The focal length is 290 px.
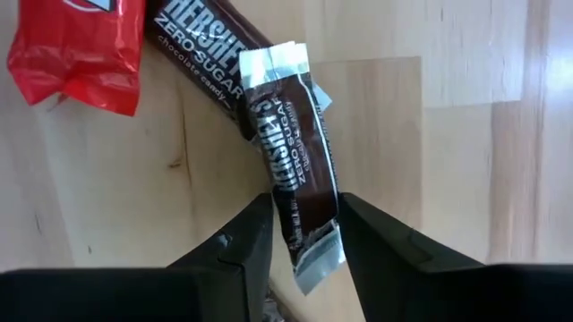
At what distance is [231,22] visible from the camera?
89mm

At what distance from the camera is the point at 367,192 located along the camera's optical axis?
11.3 centimetres

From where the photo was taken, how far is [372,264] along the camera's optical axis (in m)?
0.077

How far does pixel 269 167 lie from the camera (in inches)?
3.61

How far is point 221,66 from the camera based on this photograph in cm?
9.0

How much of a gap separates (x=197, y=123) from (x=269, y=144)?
0.091ft

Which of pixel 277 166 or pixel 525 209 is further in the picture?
pixel 525 209

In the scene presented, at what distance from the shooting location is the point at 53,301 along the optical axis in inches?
1.41

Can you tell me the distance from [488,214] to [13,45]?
0.172m

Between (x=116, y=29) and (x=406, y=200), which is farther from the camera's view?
(x=406, y=200)

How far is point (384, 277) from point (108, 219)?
9.1cm

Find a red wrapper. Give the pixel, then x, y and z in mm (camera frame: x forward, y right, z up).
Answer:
(81, 45), at (75, -53, 29)

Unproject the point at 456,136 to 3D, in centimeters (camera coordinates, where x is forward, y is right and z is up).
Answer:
(11.3, 6.7, 0.9)

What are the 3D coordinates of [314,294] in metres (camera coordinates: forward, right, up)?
(0.117, 0.012, -0.055)

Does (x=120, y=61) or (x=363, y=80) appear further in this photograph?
(x=363, y=80)

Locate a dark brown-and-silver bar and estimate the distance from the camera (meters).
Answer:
(288, 165), 0.091 meters

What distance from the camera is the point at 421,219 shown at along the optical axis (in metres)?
0.118

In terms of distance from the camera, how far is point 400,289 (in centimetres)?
6.3

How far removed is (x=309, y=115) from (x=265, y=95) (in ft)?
0.050
